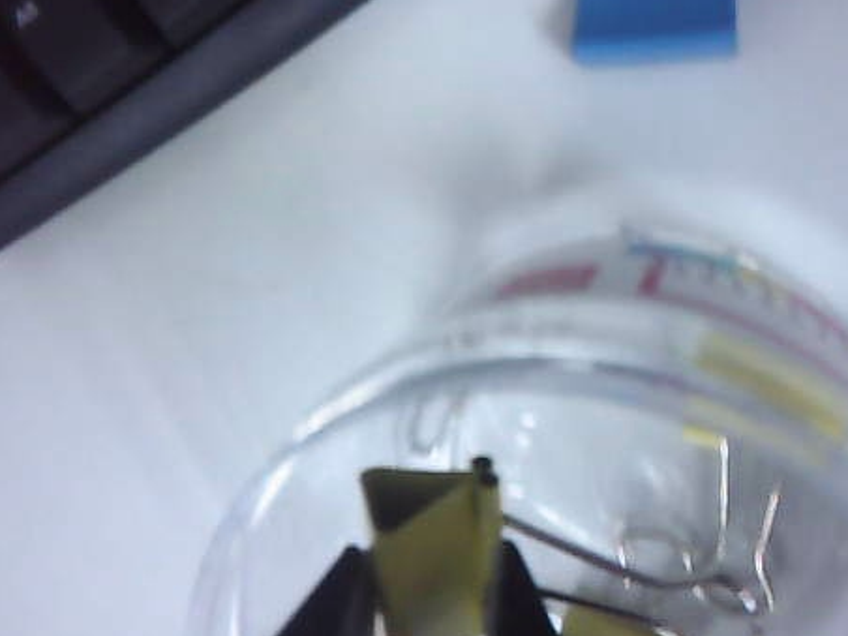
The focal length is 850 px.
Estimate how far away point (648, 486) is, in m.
0.159
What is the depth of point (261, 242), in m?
0.170
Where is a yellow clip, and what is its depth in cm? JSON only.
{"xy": [438, 520], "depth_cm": 9.4}
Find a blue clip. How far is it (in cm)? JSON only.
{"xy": [659, 10], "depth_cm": 13.3}
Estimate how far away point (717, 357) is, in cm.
13.1
